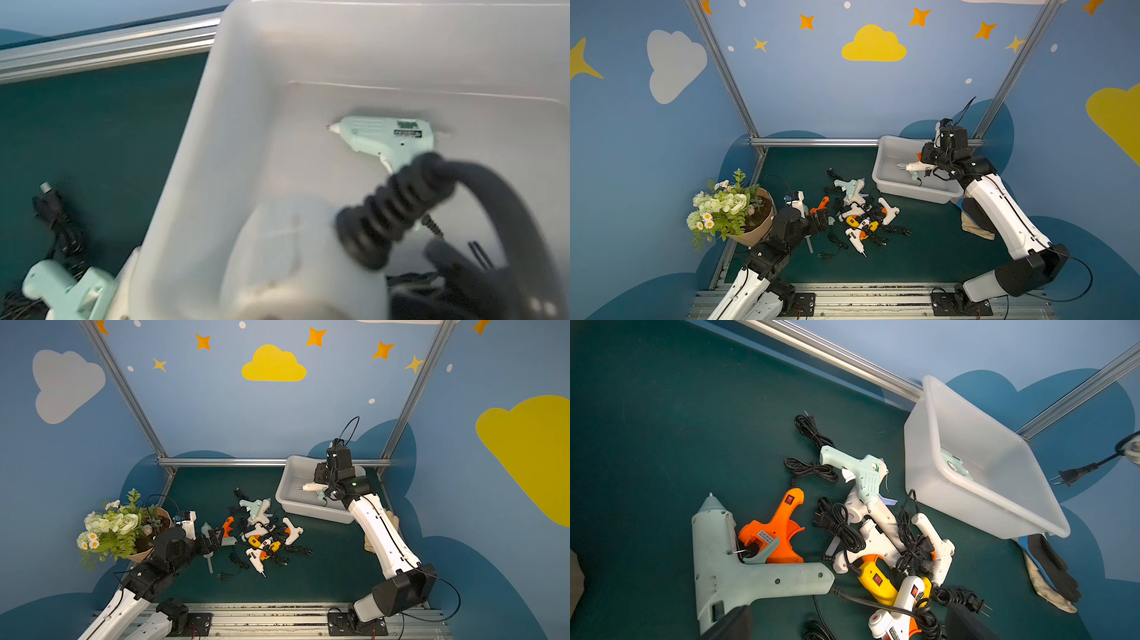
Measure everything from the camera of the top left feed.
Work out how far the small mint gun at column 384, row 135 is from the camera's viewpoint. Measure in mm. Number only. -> 420
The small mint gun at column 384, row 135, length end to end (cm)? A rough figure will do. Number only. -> 9
